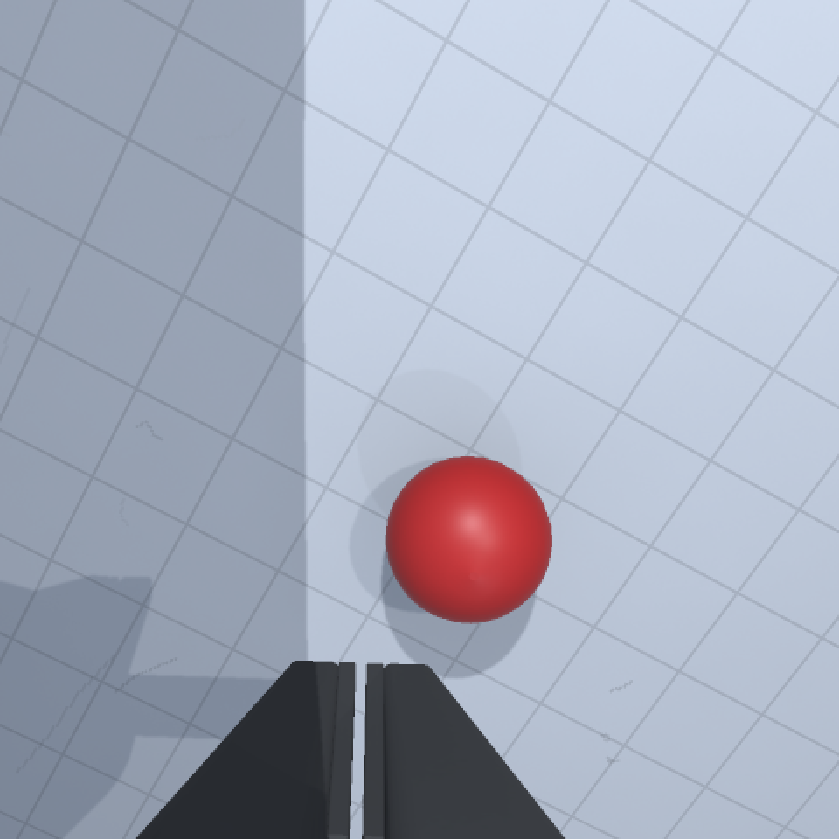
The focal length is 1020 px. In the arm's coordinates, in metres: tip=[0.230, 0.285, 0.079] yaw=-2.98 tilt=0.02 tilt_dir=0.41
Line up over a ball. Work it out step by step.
Ball: pixel (469, 539)
Going straight down, the gripper lands at: (382, 347)
Gap right in the picture ≈ 0.021 m
Gap up in the picture ≈ -0.034 m
Picture right, in the arm's axes = (cos(yaw), sin(yaw)) = (cos(-2.98), sin(-2.98)) = (-0.987, -0.161)
Picture up, in the arm's axes = (-sin(yaw), cos(yaw)) = (0.161, -0.987)
Move = gap right × picture right + gap up × picture up = 0.021 × (-0.987, -0.161) + (-0.034) × (0.161, -0.987) = (-0.026, 0.030) m
Target = tip + move = (0.230, 0.285) + (-0.026, 0.030) = (0.204, 0.315) m
Length of the move = √((-0.026)² + 0.030²) = 0.040 m
Lined up before moving (within 0.02 m)? 0.040 ≥ 0.02, so no
